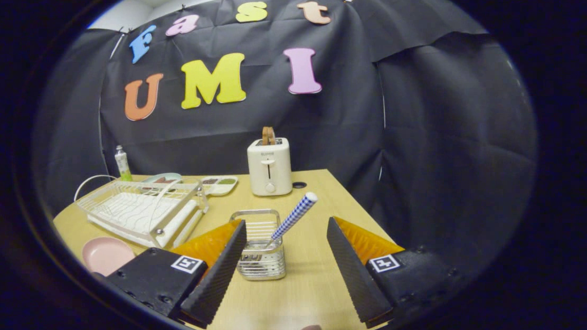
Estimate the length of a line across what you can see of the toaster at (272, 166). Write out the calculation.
Physical size ≈ 12.2 cm
Edges: (248, 168), (290, 165)
Apparent size = √((290 − 248)² + (168 − 165)²) = 42 px
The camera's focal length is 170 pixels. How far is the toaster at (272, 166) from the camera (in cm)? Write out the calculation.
Depth = focal length × physical size / apparent size = 170 × 12.2 / 42 = 49.4 cm
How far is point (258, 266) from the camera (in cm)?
18.1
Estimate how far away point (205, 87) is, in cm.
72.8
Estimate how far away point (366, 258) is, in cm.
7.3
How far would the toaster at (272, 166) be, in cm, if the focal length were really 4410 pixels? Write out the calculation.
Depth = focal length × physical size / apparent size = 4410 × 12.2 / 42 = 1281.0 cm
